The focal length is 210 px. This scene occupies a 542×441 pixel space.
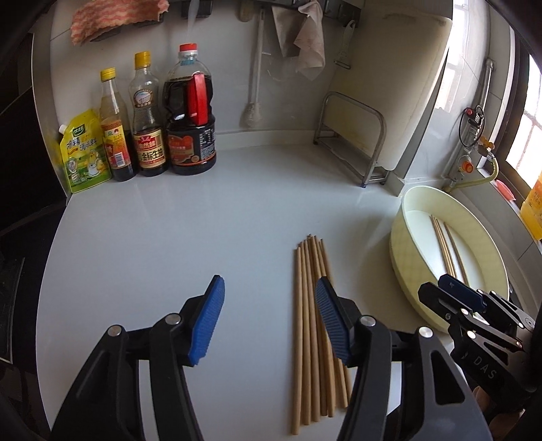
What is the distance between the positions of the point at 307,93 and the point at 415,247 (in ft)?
1.44

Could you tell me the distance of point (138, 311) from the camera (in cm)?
19.9

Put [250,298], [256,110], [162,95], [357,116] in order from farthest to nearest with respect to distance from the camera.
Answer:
[256,110] → [357,116] → [162,95] → [250,298]

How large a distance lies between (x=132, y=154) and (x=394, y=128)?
1.732 ft

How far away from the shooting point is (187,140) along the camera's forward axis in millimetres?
334

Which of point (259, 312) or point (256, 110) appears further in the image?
point (256, 110)

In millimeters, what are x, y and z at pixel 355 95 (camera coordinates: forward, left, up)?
(376, -194, 302)

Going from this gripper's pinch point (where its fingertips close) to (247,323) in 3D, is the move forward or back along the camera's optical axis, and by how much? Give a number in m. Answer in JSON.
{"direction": "forward", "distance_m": 0.082}

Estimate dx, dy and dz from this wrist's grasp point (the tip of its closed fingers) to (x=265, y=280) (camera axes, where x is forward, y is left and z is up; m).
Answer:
(0.123, 0.006, -0.032)

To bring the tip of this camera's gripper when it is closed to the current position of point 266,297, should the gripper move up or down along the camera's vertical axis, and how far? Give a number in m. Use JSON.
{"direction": "down", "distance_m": 0.049}

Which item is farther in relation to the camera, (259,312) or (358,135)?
(358,135)

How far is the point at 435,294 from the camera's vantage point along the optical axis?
11.8cm

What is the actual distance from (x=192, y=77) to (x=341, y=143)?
1.391ft

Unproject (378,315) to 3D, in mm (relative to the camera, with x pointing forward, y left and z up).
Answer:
(228, -142, -116)

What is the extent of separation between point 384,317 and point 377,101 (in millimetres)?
396

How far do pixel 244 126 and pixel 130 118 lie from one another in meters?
0.27

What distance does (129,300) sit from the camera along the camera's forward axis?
0.21m

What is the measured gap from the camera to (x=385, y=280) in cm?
26.6

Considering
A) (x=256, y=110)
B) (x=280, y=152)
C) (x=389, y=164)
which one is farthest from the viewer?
(x=280, y=152)

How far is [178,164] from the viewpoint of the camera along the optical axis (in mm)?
370

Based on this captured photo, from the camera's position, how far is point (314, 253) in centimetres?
28.0

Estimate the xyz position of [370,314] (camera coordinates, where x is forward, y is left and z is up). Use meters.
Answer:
(0.229, -0.129, -0.113)

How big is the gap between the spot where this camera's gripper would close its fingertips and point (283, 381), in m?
0.13

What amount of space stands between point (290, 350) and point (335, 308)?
0.483 ft

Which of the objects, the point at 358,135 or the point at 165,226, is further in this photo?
the point at 358,135

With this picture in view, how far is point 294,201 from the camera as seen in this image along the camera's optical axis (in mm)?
364

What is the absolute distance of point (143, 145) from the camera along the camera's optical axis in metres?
0.32
